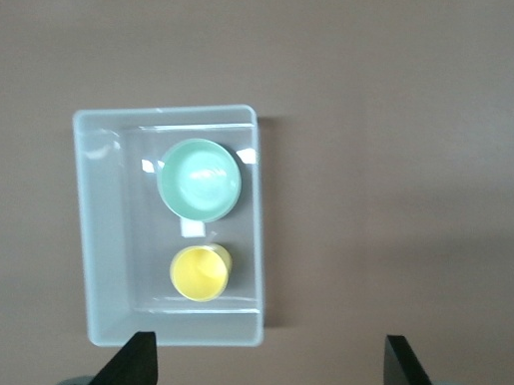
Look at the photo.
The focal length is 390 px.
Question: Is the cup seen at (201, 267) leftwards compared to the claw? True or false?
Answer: true

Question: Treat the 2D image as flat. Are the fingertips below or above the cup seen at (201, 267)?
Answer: below

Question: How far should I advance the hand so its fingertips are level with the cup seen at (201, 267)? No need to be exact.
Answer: 41 centimetres

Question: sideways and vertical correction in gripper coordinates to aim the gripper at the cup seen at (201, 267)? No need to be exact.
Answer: left by 13 centimetres; down by 6 centimetres

